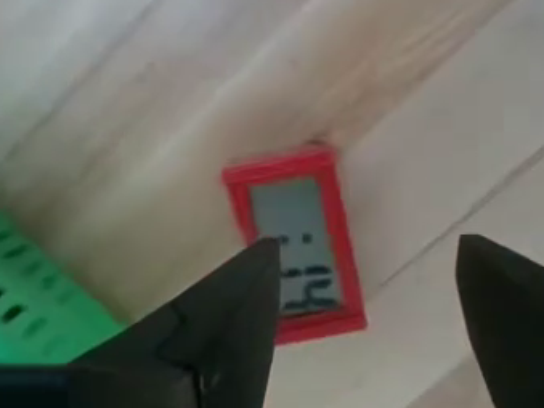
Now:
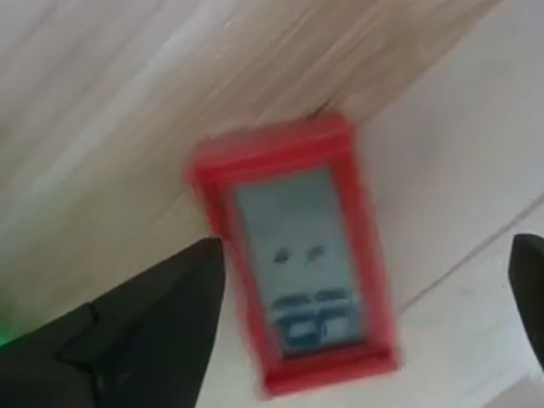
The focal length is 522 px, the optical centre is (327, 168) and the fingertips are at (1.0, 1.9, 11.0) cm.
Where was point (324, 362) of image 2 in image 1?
[310, 320]
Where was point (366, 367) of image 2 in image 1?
[341, 325]
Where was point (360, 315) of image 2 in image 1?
[335, 286]
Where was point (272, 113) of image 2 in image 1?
[280, 141]
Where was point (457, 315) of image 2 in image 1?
[415, 295]
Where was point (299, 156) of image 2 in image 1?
[294, 169]
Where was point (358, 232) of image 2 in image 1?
[337, 225]
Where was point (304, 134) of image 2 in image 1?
[299, 153]
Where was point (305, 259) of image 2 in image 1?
[298, 243]
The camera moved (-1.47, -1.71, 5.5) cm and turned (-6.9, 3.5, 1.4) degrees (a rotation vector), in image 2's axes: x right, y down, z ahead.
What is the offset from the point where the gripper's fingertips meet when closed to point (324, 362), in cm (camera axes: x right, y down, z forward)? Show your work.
Match in image 1: (310, 320)
Lens distortion: small
With the camera's turn undone = (310, 320) rotated by (6.9, -3.5, -1.4) degrees = (282, 255)
Parallax in y = 255 - 362 = -107 px
Pixels from centre = 255 - 168 = 87 px
Depth = (focal length * move down - pixels from centre * move ahead) / parallax = (522 * (-1.71) - 87 * 5.5) / (-107) = (-892.62 - 478.5) / (-107) = -1371.12 / (-107) = 12.8 cm
Right of the camera = (x - centre x) * depth / focal length = (324 - 327) * 12.8 / 522 = -0.1 cm
Down from the camera = (y - centre y) * depth / focal length = (362 - 168) * 12.8 / 522 = 4.8 cm
From the fingertips = (right, down, depth) - fingertips = (-0.1, 4.8, 12.8) - (1.0, 1.9, 11.0) = (-1.1, 2.9, 1.8) cm
Between the fingers? no
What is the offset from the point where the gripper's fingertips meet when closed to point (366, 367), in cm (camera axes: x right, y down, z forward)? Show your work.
Match in image 1: (341, 325)
Lens distortion: small
With the camera's turn undone = (341, 325) rotated by (6.9, -3.5, -1.4) degrees = (312, 259)
Parallax in y = 259 - 367 = -108 px
Pixels from centre = 259 - 168 = 91 px
Depth = (focal length * move down - pixels from centre * move ahead) / parallax = (522 * (-1.71) - 91 * 5.5) / (-108) = (-892.62 - 500.5) / (-108) = -1393.12 / (-108) = 12.9 cm
Right of the camera = (x - centre x) * depth / focal length = (366 - 327) * 12.9 / 522 = 1.0 cm
Down from the camera = (y - centre y) * depth / focal length = (367 - 168) * 12.9 / 522 = 4.9 cm
From the fingertips = (right, down, depth) - fingertips = (1.0, 4.9, 12.9) - (1.0, 1.9, 11.0) = (0.0, 3.0, 1.9) cm
Between the fingers? no
